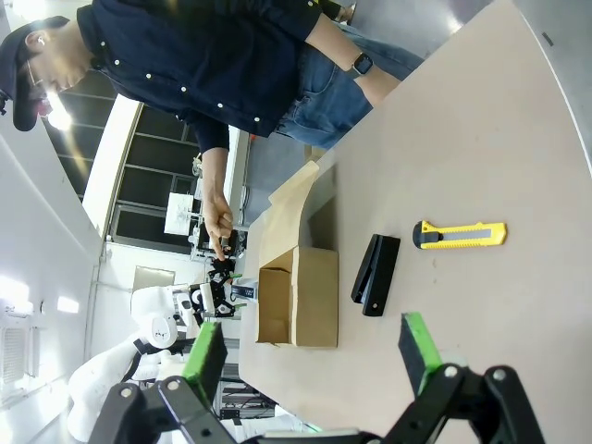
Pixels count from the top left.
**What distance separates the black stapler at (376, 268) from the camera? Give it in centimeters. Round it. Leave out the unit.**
47

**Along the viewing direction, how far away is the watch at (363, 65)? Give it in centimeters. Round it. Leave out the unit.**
63

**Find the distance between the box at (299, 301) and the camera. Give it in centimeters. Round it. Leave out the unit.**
58

